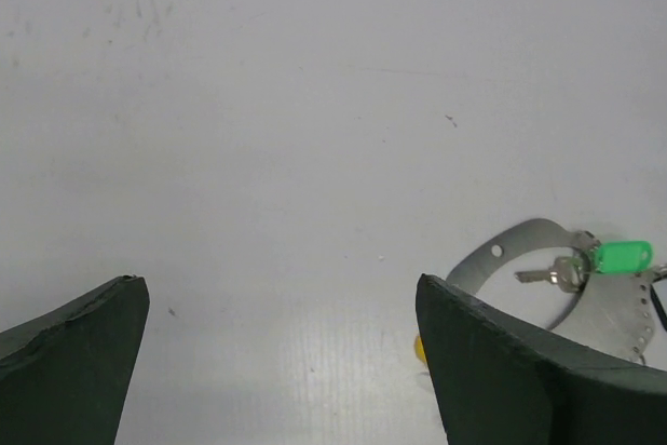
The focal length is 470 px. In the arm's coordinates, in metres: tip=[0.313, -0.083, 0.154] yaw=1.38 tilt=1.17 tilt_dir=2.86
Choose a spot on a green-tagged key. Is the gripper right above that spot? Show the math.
Green-tagged key: pixel (622, 256)
Spot straight below the gripper: (232, 321)
Offset right in the image ≈ 0.260 m
Offset up in the image ≈ 0.045 m
Image right, in the arm's axes = (cos(yaw), sin(yaw)) = (cos(1.38), sin(1.38)) = (0.190, 0.982)
Image up, in the arm's axes = (-sin(yaw), cos(yaw)) = (-0.982, 0.190)
Move = offset right * image right + offset up * image up = 0.260 * (0.190, 0.982) + 0.045 * (-0.982, 0.190) = (0.005, 0.264) m
New position = tip + move = (0.313, -0.083) + (0.005, 0.264) = (0.318, 0.181) m
Length of the move = sqrt(0.005^2 + 0.264^2) = 0.264 m
Lined up (within 0.02 m)? 0.264 >= 0.02, so no
